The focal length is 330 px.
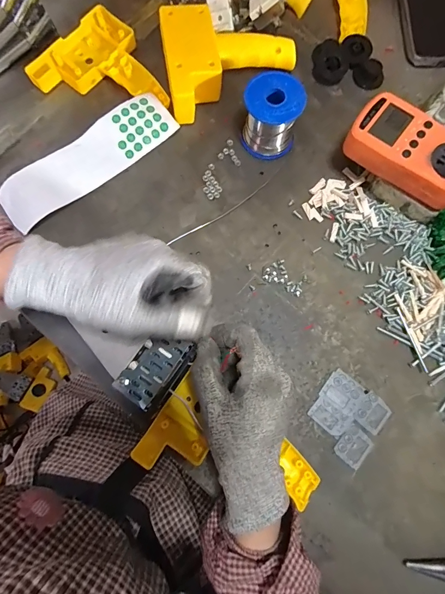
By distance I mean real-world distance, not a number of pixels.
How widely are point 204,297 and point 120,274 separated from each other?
0.072 metres

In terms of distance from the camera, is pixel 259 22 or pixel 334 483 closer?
pixel 334 483

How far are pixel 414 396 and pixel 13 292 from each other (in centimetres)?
37.8

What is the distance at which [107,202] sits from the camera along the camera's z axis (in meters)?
0.374

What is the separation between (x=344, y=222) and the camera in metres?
0.369

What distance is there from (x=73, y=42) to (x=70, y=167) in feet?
0.556

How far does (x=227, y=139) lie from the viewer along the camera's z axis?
0.391 meters

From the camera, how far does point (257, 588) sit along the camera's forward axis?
0.783 ft

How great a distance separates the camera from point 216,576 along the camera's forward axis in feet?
0.810

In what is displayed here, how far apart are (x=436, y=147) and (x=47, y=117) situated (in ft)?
1.425

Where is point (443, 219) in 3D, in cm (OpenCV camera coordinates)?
(23.5, -8.2, 34.6)

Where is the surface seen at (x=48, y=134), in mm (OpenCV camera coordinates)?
(-209, -196, 393)

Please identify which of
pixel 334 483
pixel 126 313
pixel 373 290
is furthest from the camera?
pixel 373 290

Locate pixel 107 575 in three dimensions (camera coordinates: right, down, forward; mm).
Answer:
(-89, 214, 251)

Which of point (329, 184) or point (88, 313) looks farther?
point (329, 184)

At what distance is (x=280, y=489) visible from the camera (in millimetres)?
263

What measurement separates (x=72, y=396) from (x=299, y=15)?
0.658 metres

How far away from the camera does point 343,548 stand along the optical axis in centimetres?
30.5

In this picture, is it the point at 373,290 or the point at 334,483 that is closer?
the point at 334,483

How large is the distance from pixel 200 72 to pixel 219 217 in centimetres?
15.9

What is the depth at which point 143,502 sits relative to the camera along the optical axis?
387mm

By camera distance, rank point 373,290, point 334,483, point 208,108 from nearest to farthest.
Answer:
point 334,483 < point 373,290 < point 208,108

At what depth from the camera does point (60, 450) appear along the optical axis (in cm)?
44.1
